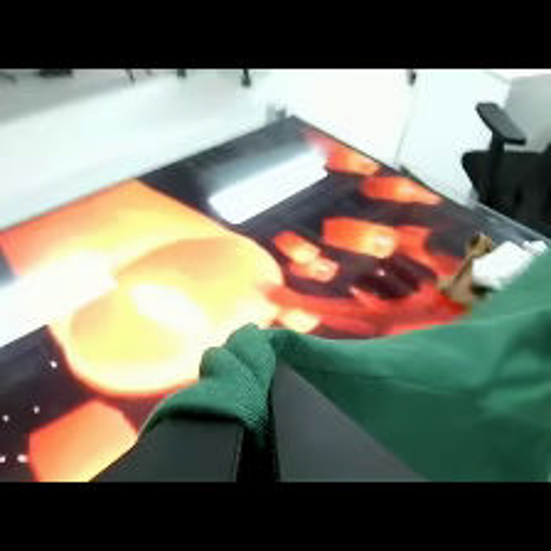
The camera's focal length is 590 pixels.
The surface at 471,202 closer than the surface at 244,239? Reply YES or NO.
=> NO
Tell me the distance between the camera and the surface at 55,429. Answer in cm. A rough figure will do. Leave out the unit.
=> 75
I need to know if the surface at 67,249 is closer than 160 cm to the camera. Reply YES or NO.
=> YES
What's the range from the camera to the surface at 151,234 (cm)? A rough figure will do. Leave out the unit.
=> 107
